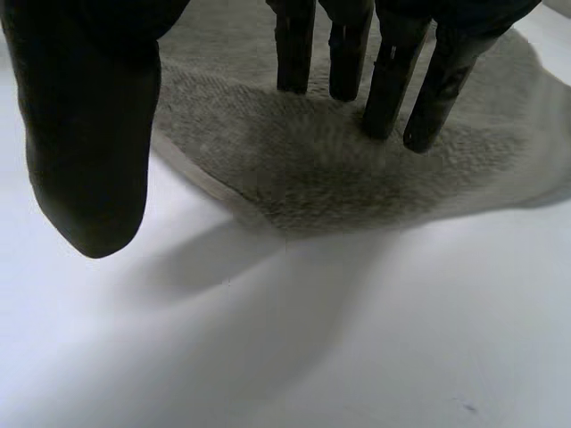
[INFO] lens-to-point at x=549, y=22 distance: 22.0 inches.
